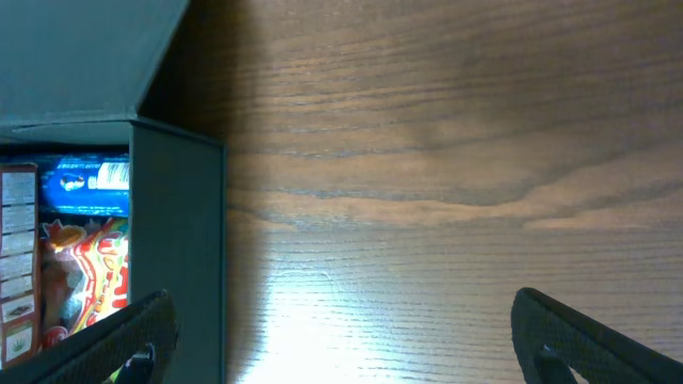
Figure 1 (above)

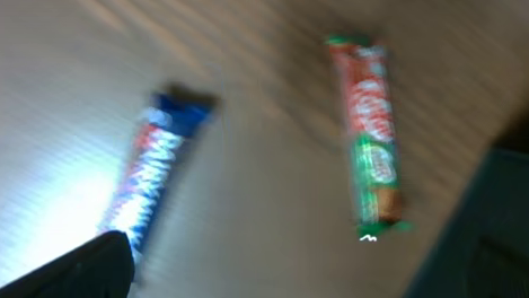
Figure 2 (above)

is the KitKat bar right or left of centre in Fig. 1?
left
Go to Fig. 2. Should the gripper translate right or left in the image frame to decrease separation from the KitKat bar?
right
